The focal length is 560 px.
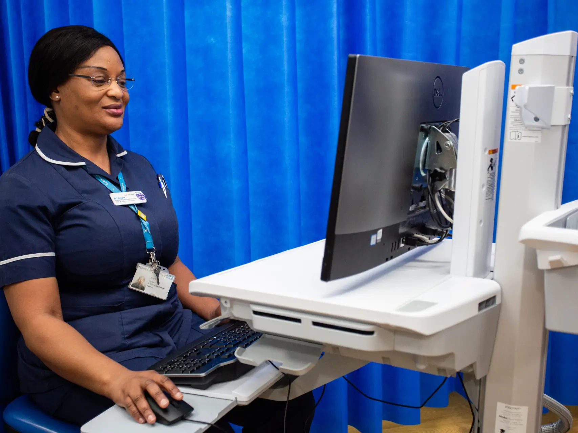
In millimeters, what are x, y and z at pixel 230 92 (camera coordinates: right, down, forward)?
(-209, -443, 1996)

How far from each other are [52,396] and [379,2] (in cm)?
159

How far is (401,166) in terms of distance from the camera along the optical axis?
0.99 meters

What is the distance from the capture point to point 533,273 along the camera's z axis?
3.11 ft

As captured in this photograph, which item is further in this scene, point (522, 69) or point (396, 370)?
point (396, 370)

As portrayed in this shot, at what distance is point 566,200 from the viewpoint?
1947 millimetres

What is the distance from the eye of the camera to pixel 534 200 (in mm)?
934

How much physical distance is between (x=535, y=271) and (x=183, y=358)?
2.10ft

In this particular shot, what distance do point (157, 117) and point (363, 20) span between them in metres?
0.83

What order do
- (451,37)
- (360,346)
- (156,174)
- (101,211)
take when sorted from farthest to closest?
(451,37) → (156,174) → (101,211) → (360,346)

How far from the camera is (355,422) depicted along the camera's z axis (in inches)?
84.7

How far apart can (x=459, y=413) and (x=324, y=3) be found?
62.0 inches

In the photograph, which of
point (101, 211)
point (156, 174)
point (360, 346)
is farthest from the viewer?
point (156, 174)

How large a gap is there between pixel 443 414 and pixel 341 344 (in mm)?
1489

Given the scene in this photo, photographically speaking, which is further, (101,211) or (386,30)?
(386,30)

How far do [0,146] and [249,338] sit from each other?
1.44m

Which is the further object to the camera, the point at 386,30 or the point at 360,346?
the point at 386,30

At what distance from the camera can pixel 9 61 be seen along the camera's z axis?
2107 mm

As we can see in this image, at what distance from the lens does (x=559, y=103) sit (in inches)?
35.5

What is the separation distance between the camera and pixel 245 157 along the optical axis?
81.2 inches

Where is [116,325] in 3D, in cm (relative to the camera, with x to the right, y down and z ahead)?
(-40, 25, 129)

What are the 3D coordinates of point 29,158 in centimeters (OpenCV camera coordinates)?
(-61, -14, 131)

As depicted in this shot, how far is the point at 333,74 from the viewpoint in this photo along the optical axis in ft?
6.29
